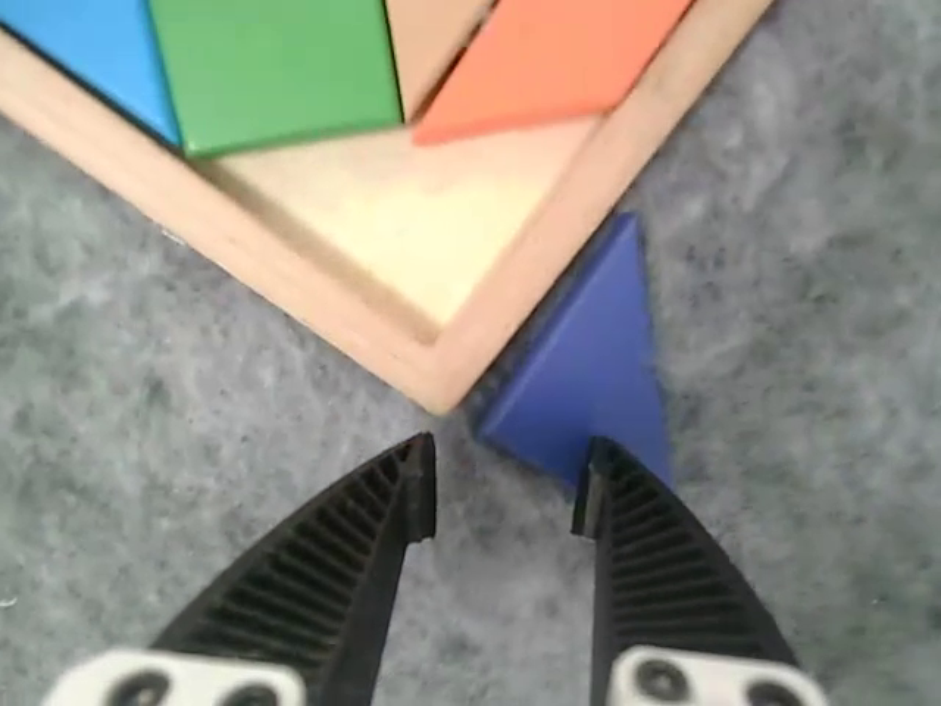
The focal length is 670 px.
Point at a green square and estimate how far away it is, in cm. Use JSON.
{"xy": [262, 72], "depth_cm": 10.5}
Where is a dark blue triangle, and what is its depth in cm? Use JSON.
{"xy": [582, 383], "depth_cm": 12.2}
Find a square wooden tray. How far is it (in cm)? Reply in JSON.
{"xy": [422, 308], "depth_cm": 12.1}
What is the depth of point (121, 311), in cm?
12.2
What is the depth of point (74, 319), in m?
0.122
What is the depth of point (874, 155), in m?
0.122
